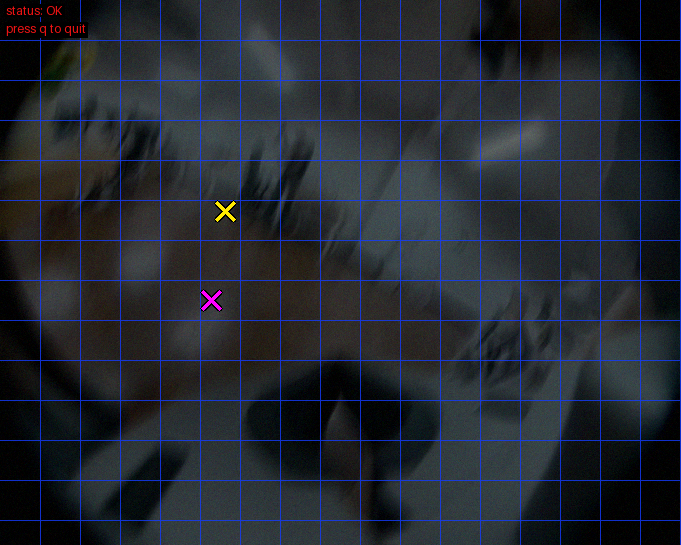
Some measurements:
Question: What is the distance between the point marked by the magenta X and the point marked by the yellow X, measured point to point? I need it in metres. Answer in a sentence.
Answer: The distance is about 2.07 m.

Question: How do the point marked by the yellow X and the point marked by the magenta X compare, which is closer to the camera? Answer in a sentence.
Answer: The point marked by the magenta X is closest.

